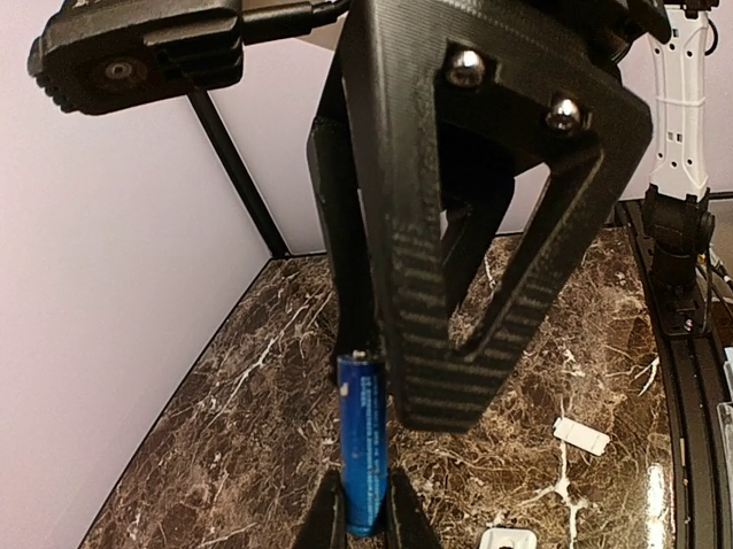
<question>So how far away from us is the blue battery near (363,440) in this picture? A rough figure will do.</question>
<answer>It's roughly 8 cm from the lens.</answer>
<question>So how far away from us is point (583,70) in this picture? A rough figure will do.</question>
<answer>It's roughly 6 cm from the lens.</answer>
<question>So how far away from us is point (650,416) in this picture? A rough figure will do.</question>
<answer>It's roughly 31 cm from the lens.</answer>
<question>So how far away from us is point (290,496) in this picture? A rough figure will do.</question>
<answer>It's roughly 39 cm from the lens.</answer>
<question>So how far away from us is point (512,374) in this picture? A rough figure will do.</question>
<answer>It's roughly 42 cm from the lens.</answer>
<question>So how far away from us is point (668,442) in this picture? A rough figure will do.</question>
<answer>It's roughly 28 cm from the lens.</answer>
